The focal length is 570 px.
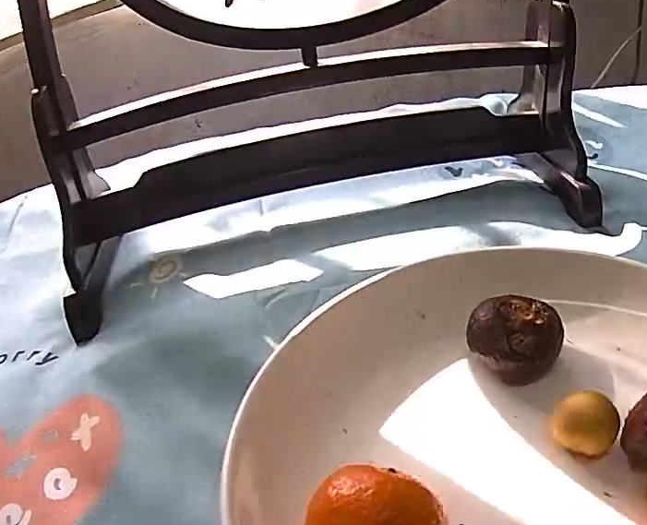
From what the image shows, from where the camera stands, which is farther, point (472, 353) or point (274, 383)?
point (472, 353)

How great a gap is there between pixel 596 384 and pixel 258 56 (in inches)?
33.42

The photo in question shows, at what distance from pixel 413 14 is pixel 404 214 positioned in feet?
0.443

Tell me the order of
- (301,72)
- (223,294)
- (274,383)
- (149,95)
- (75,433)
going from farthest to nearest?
(149,95)
(301,72)
(223,294)
(75,433)
(274,383)

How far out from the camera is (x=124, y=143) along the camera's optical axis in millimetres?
968

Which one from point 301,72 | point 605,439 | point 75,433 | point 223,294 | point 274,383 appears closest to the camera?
point 605,439

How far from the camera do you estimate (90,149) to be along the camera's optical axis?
37.69 inches

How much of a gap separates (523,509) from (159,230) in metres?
0.331

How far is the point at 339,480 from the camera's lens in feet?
0.529

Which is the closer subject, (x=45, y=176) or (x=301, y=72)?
(x=301, y=72)

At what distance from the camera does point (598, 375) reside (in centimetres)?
23.5

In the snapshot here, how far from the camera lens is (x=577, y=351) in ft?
0.820

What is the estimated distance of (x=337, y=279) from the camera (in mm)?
317

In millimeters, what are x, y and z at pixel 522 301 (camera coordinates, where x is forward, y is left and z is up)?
(250, -92, -17)

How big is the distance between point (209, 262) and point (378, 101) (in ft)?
2.371

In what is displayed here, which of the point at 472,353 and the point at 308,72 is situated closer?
the point at 472,353

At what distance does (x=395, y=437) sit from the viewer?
22.4 cm

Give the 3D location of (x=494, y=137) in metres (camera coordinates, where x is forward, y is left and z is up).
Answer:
(0.395, -0.119, 0.094)

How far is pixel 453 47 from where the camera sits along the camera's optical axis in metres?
0.363

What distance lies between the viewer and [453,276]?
28.0 cm

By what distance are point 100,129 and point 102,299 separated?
0.110 meters

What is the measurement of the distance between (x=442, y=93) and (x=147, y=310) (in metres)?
0.821

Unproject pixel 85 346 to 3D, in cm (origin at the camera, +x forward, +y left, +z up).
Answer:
(32.0, 14.6, -4.3)
